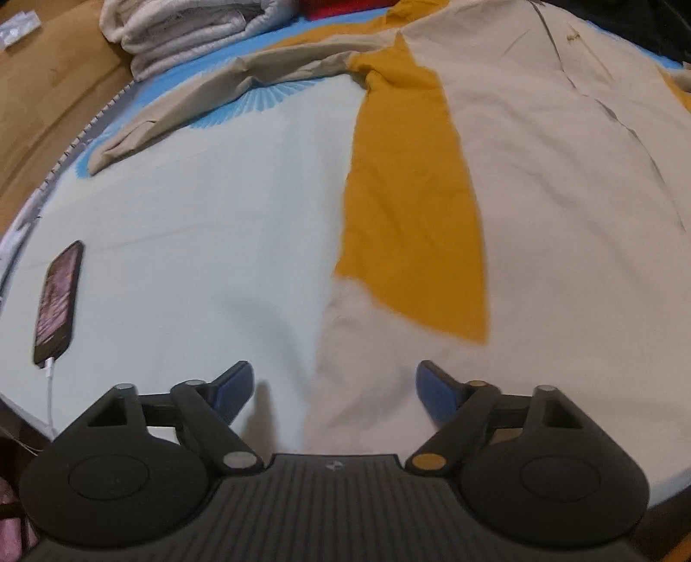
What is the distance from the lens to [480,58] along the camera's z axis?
0.305 m

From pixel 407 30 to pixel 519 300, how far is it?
1.405 feet

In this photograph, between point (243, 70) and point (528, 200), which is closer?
point (528, 200)

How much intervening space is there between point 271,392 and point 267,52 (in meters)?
0.453

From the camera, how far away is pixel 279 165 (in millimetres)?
269

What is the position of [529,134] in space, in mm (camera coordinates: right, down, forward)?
(163, -133, 216)

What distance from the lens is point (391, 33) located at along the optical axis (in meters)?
0.359

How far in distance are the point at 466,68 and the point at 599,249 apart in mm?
287

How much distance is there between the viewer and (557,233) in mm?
167

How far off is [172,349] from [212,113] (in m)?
0.354

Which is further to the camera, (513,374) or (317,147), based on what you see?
(317,147)

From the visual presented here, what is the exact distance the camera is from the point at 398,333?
0.166 meters

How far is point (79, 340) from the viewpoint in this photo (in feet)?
0.730

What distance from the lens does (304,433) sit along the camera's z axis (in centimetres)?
15.2

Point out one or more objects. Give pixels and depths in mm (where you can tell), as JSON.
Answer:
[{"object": "pale bed sheet", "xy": [194, 225], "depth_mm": 255}, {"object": "phone", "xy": [58, 302]}]

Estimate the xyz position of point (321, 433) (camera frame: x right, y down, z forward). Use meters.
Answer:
(-0.009, 0.072, 0.150)

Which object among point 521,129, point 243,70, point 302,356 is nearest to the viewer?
point 302,356

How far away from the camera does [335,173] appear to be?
0.805 ft
